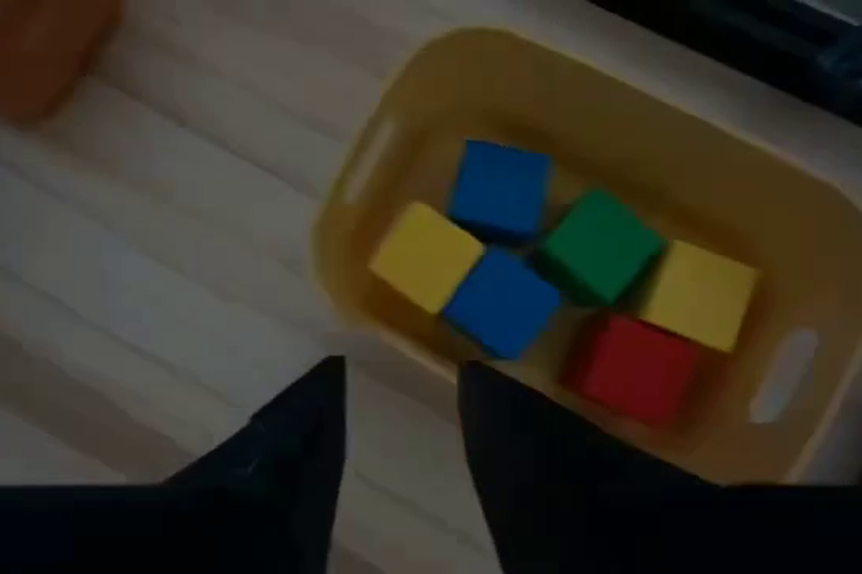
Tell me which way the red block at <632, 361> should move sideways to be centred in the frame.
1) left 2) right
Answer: 1)
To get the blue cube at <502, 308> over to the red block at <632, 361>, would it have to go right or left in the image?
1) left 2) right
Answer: 2)
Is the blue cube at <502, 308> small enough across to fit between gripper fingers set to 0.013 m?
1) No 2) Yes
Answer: 1)
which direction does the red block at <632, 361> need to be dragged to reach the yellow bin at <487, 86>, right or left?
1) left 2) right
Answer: 1)
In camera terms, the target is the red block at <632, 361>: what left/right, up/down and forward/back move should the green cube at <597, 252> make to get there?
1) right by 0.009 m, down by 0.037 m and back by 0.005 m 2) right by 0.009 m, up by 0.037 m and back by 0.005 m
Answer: 1)
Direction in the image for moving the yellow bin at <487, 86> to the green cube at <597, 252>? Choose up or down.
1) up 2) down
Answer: 2)
